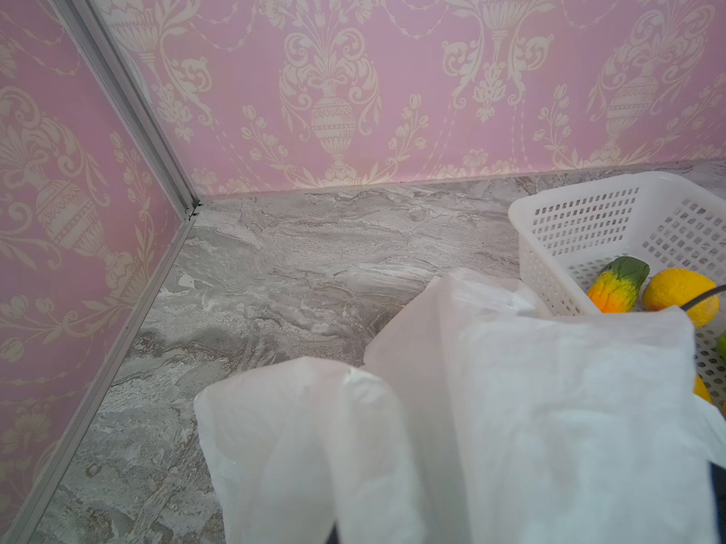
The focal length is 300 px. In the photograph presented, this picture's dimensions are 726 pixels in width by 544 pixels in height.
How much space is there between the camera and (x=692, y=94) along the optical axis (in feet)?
1.738

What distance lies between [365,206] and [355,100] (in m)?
0.173

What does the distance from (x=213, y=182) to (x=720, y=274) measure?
2.752ft

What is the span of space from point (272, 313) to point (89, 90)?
1.342 feet

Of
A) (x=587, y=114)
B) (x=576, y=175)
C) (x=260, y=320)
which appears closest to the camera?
(x=260, y=320)

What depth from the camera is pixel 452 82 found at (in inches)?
20.44

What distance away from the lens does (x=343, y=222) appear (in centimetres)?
55.8

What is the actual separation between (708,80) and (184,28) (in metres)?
0.901

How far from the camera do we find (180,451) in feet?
1.100

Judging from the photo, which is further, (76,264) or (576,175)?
(576,175)

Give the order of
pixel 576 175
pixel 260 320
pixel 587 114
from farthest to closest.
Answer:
pixel 576 175, pixel 587 114, pixel 260 320

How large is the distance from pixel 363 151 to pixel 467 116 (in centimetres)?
20.5

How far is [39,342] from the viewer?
387mm

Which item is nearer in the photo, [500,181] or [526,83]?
[526,83]

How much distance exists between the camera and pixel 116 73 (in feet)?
1.599

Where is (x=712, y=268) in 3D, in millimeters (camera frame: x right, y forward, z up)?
(457, 370, 4)

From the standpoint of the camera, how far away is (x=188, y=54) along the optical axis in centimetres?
49.7

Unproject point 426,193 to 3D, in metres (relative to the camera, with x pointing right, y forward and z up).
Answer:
(0.127, 0.593, 0.144)

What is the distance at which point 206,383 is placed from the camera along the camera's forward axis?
1.252ft

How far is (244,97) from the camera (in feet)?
1.767

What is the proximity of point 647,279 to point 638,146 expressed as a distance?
14.05 inches

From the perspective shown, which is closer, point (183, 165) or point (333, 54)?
point (333, 54)

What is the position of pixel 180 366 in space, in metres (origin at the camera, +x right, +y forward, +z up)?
(-0.226, 0.399, -0.110)
